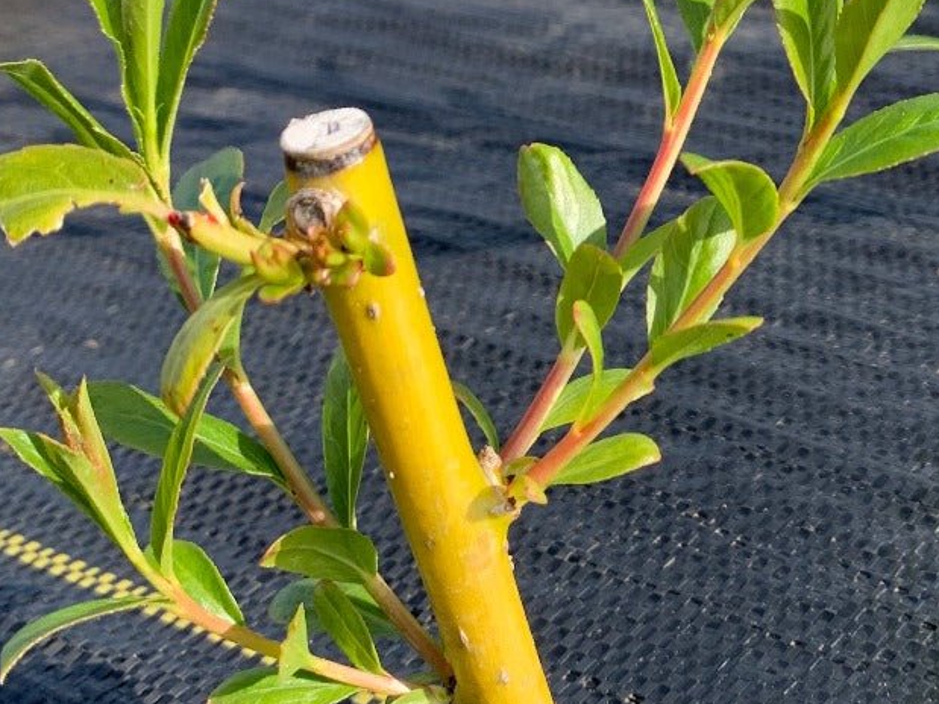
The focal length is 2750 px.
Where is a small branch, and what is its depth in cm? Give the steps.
Position in the image: (692, 307)
Edge pixels: (536, 492), (851, 88)
Size in pixels = √((851 - 536)² + (492 - 88)²) = 512 px
Real size ≈ 9.3 cm
Depth = focal length × real size / size in pixels = 2750 × 9.3 / 512 = 50.0 cm
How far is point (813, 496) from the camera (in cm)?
67.5
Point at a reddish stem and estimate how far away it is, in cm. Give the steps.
Position in the image: (672, 143)
Edge pixels: (619, 257), (719, 32)
Size in pixels = √((719 - 619)² + (257 - 32)²) = 246 px
Real size ≈ 4.5 cm
Depth = focal length × real size / size in pixels = 2750 × 4.5 / 246 = 50.3 cm
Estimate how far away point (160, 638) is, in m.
0.638
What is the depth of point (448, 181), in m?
0.865
